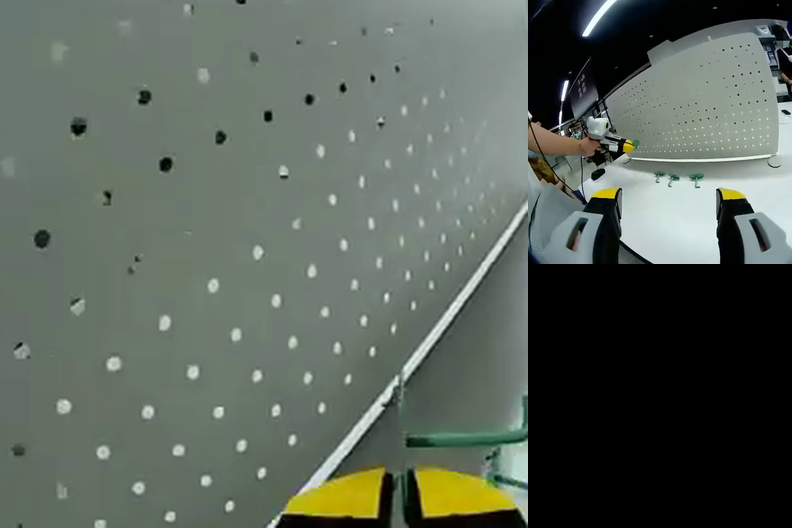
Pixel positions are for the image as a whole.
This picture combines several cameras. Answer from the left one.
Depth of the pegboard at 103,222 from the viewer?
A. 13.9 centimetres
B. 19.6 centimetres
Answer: A
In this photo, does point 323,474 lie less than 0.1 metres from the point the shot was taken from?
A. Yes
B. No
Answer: B
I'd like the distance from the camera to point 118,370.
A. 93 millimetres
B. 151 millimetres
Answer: B
